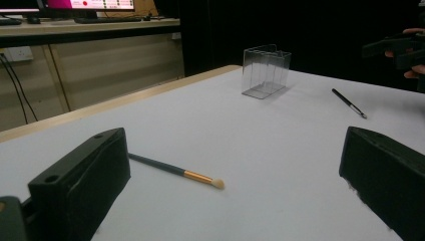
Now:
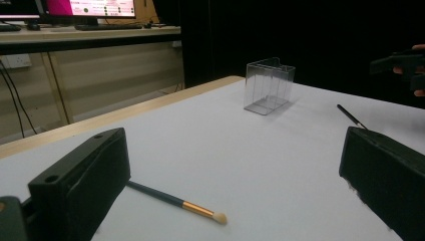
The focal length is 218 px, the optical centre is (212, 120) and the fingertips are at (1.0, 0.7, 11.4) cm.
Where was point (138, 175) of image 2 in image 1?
[141, 150]
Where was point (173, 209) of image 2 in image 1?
[175, 177]
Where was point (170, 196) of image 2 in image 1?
[172, 166]
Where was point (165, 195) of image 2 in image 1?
[167, 165]
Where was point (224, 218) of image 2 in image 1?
[221, 183]
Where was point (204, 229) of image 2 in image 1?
[204, 193]
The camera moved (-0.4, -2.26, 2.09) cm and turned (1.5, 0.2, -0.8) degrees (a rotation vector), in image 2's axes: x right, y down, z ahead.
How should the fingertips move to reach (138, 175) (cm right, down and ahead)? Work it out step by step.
Match in image 1: (141, 150)
Lens distortion: small
Corrected for the turn = (141, 150) rotated by (-1.5, -0.2, 0.8) degrees = (139, 155)
Shift in y = 155 - 175 = -20 px
Pixels from centre = 155 - 120 = 35 px
Depth = (focal length * move down - pixels from centre * move ahead) / shift = (218 * (-2.26) - 35 * 2.09) / (-20) = (-492.68 - 73.15) / (-20) = -565.83 / (-20) = 28.3 cm
Right of the camera = (x - centre x) * depth / focal length = (138 - 212) * 28.3 / 218 = -9.6 cm
Down from the camera = (y - centre y) * depth / focal length = (175 - 120) * 28.3 / 218 = 7.1 cm
Offset = (right, down, depth) - fingertips = (-9.6, 7.1, 28.3) - (1.0, 0.7, 11.4) = (-10.6, 6.4, 16.9) cm
Between the fingers? no
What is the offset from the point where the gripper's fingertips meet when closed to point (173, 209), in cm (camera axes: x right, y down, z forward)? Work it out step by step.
Match in image 1: (175, 177)
Lens distortion: small
Corrected for the turn = (175, 177) rotated by (-1.5, -0.2, 0.8) degrees = (173, 183)
Shift in y = 183 - 209 = -26 px
Pixels from centre = 183 - 120 = 63 px
Depth = (focal length * move down - pixels from centre * move ahead) / shift = (218 * (-2.26) - 63 * 2.09) / (-26) = (-492.68 - 131.67) / (-26) = -624.35 / (-26) = 24.0 cm
Right of the camera = (x - centre x) * depth / focal length = (173 - 212) * 24.0 / 218 = -4.3 cm
Down from the camera = (y - centre y) * depth / focal length = (209 - 120) * 24.0 / 218 = 9.8 cm
Offset = (right, down, depth) - fingertips = (-4.3, 9.8, 24.0) - (1.0, 0.7, 11.4) = (-5.3, 9.1, 12.6) cm
Between the fingers? no
